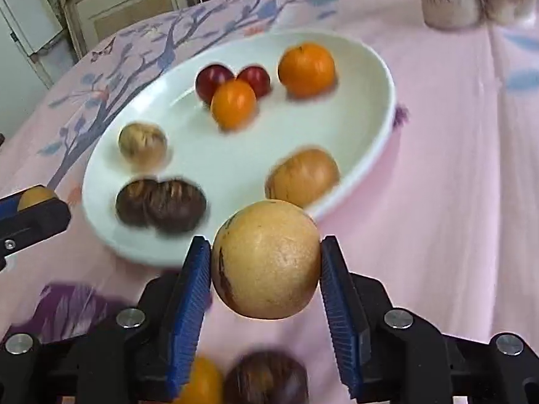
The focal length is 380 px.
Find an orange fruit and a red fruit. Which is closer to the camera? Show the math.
Orange fruit: at (306, 69), depth ≈ 29.4 cm
Red fruit: at (217, 74), depth ≈ 33.5 cm
Compare the depths: 29.4 < 33.5
Closer to the camera: orange fruit
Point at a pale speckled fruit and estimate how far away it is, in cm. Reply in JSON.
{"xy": [265, 252], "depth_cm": 11.0}
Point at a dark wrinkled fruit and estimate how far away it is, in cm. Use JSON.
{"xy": [265, 386], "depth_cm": 14.7}
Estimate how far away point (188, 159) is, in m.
0.313
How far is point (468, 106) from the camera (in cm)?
25.1
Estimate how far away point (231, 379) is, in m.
0.154
